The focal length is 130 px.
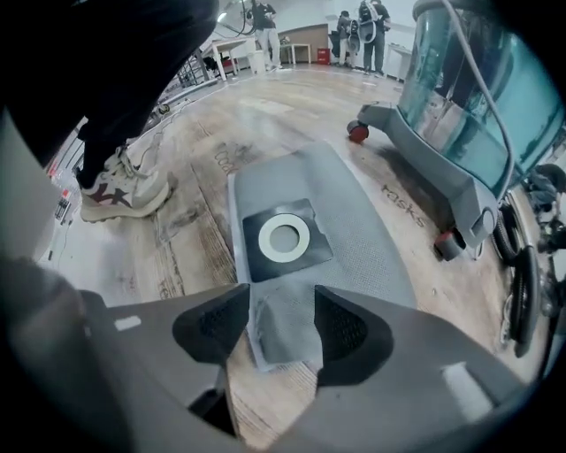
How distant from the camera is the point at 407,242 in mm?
157

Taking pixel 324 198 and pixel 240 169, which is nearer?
pixel 324 198

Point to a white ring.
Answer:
(285,236)

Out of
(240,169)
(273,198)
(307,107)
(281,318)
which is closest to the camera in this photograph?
(281,318)

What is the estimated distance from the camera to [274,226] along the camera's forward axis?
185mm

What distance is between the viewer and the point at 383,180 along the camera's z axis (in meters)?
0.213

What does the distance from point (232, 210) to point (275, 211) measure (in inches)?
2.88

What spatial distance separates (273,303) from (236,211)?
0.477 ft

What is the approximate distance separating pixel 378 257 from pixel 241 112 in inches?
24.24

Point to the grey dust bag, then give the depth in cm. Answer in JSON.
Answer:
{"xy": [304, 222], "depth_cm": 18.3}

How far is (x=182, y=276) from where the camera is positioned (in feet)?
0.549

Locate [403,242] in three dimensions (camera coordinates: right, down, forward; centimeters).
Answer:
(17.9, 3.0, 15.8)

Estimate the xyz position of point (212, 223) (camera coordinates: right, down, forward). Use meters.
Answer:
(-0.113, 0.002, 0.203)

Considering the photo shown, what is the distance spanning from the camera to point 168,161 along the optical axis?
0.329 meters

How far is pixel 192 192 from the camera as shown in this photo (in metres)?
0.243

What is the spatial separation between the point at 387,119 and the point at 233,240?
0.358 metres

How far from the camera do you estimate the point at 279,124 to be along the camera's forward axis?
0.338m

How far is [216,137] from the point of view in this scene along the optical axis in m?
0.343

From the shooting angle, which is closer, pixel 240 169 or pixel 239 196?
pixel 239 196
